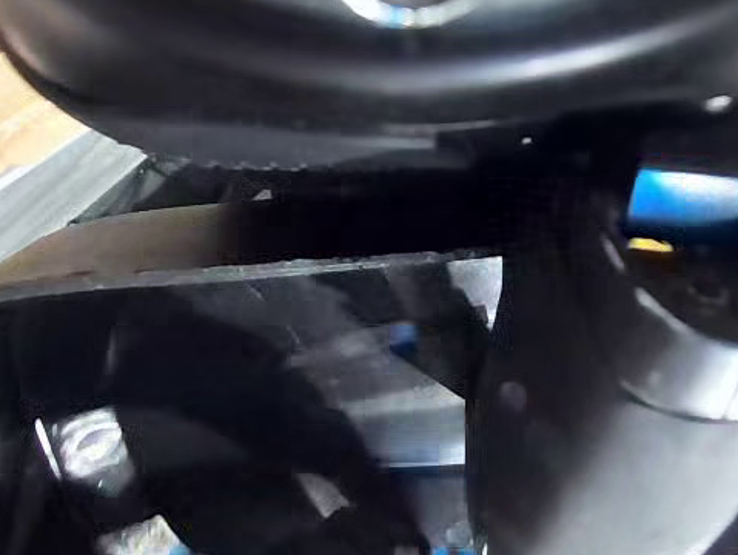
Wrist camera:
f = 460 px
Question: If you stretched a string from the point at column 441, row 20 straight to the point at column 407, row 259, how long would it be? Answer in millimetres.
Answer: I'd say 45 millimetres.

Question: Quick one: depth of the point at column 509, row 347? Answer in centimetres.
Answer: That's 7.2 centimetres.

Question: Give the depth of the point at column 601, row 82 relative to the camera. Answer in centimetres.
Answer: 4.5 centimetres or so.

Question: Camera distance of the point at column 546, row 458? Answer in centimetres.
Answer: Close to 6.4 centimetres.

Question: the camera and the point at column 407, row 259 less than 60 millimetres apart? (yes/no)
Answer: No

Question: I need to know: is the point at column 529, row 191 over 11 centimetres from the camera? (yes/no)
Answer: No

